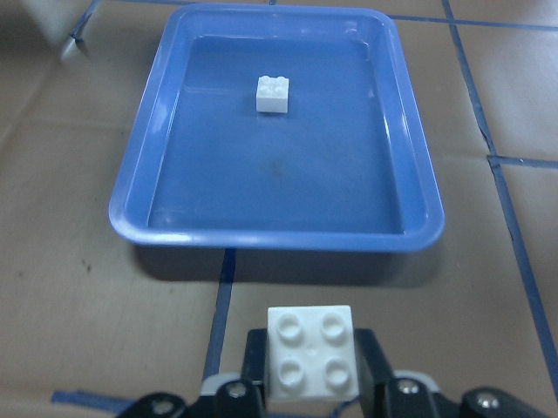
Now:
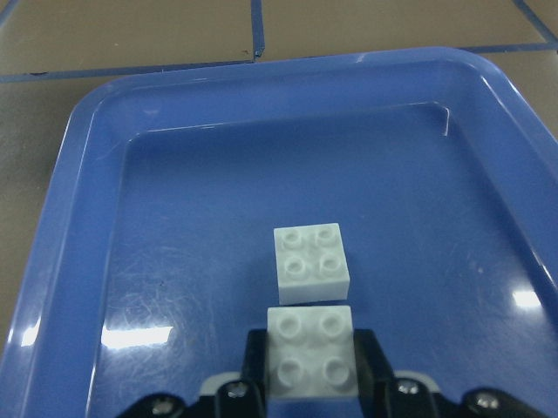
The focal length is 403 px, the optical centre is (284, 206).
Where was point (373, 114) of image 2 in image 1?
[327, 42]
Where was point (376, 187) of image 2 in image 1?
[316, 74]
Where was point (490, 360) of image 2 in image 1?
[341, 139]
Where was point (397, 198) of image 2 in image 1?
[324, 80]
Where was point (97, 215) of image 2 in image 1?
[177, 65]
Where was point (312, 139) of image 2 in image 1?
[290, 50]
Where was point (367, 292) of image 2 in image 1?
[297, 112]
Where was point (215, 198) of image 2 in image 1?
[235, 69]
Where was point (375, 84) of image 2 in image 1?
[329, 25]
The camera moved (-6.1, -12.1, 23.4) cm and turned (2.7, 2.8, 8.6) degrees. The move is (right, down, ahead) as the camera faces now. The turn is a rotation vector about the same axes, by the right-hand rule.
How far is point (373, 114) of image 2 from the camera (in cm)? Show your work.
Match in image 1: (327, 42)
Lens distortion: small
Without the rotation = (327, 42) rotated by (-2.7, -2.8, -8.6) degrees = (284, 61)
Disparity in x = 284 - 373 = -89 px
Pixels from centre = 284 - 284 = 0 px
Depth = (focal length × move right - pixels from centre × move ahead) / disparity = (403 × (-6.1) - 0 × 23.4) / (-89) = (-2458.3 - 0) / (-89) = -2458.3 / (-89) = 27.6 cm
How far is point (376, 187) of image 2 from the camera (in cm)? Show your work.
Match in image 1: (316, 74)
Lens distortion: small
Without the rotation = (316, 74) rotated by (-2.7, -2.8, -8.6) degrees = (278, 93)
Disparity in x = 278 - 376 = -98 px
Pixels from centre = 278 - 284 = -6 px
Depth = (focal length × move right - pixels from centre × move ahead) / disparity = (403 × (-6.1) - (-6) × 23.4) / (-98) = (-2458.3 - (-140.4)) / (-98) = -2317.9 / (-98) = 23.7 cm
